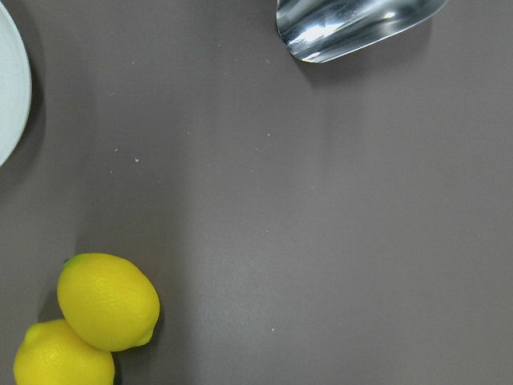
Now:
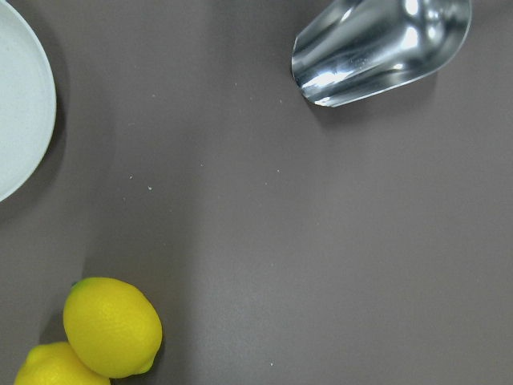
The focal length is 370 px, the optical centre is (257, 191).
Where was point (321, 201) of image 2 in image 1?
[314, 164]
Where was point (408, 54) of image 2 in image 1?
[399, 1]
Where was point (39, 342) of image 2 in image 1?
[38, 320]
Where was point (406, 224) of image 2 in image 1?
[403, 182]
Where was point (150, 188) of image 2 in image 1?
[137, 160]
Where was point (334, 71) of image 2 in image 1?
[322, 25]
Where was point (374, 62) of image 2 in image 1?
[364, 12]
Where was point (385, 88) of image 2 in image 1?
[377, 39]
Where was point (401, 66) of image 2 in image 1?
[393, 14]
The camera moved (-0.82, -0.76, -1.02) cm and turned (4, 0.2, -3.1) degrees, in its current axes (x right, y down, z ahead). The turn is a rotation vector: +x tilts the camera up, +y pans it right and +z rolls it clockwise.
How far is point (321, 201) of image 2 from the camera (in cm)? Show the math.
In image 1: (314, 164)
Lens distortion: small
With the camera's turn undone = (314, 164) rotated by (-4, -0.2, 3.1) degrees = (313, 193)
Shift in x = 313 - 321 = -8 px, too small to triangulate
Estimated depth: about 34.7 cm
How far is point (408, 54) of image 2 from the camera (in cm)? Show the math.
In image 1: (399, 1)
Lens distortion: small
With the camera's turn undone = (399, 1) rotated by (-4, -0.2, 3.1) degrees = (402, 40)
Shift in y = 40 - 54 = -14 px
Pixels from centre = 40 - 191 = -151 px
Depth = (focal length * move down - pixels from centre * move ahead) / shift = (370 * (-0.76) - (-151) * (-1.02)) / (-14) = (-281.2 - 154.02) / (-14) = -435.22 / (-14) = 31.1 cm
